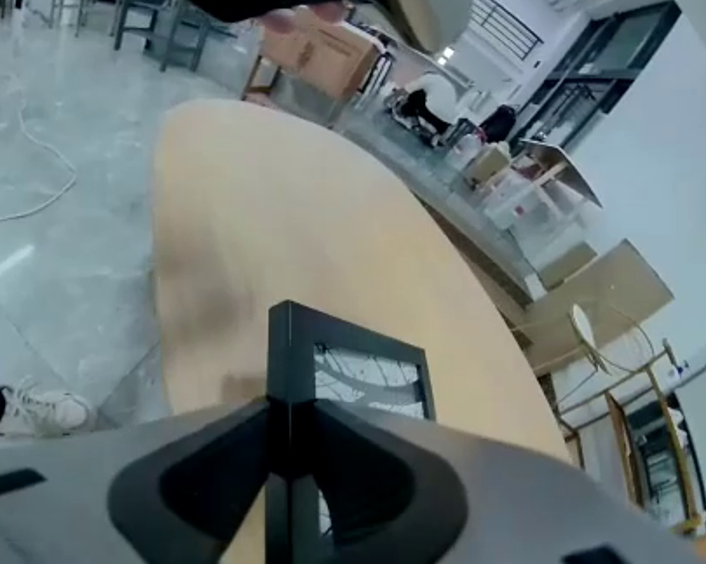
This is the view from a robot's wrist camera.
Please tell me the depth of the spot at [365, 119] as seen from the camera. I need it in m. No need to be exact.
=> roughly 1.93 m
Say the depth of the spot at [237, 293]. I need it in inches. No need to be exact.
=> roughly 7 in
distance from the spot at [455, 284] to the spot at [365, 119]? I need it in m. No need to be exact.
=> roughly 1.99 m
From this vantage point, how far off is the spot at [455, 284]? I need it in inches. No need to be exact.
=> roughly 17 in
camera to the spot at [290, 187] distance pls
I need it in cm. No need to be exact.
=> roughly 31 cm
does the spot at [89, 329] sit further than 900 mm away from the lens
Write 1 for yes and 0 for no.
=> 0
